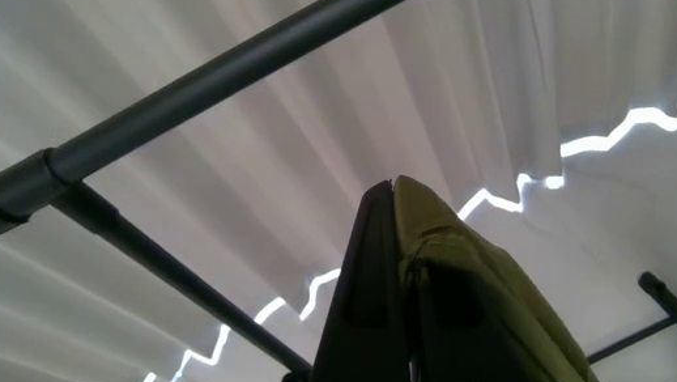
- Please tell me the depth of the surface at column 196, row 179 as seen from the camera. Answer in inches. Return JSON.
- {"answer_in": 43.4}
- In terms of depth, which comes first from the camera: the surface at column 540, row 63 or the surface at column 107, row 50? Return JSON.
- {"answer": "surface at column 107, row 50"}
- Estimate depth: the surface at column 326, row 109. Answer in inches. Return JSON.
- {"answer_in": 41.6}
